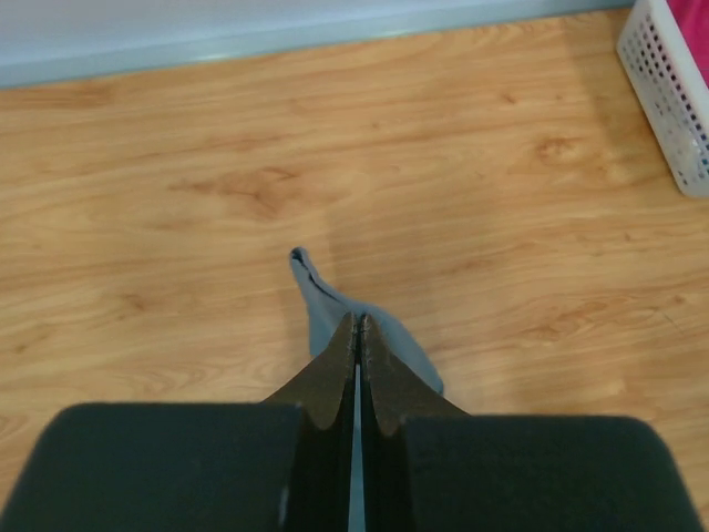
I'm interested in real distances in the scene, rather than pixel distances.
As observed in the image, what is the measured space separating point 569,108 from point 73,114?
1.725 ft

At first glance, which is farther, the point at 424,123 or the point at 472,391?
the point at 424,123

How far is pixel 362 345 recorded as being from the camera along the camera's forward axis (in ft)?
0.38

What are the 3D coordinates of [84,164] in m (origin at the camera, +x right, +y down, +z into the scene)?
(-0.282, -0.106, 0.435)

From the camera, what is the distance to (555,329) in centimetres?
44.0

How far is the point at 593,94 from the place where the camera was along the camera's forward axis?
1.550 feet

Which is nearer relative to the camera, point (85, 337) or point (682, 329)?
point (85, 337)

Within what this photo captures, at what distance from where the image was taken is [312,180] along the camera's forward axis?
0.45 meters

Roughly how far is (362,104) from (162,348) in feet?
1.05

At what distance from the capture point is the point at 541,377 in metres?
0.43

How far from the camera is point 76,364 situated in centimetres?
41.2

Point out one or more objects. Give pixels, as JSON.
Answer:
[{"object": "shirt", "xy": [321, 299]}]

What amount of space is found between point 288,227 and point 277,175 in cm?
5.6

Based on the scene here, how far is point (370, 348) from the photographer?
111 mm

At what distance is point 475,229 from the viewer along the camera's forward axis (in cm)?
44.8

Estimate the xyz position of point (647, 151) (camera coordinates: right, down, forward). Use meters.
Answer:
(0.312, -0.129, 0.468)

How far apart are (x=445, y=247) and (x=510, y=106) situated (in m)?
0.17

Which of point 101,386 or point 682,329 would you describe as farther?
point 682,329
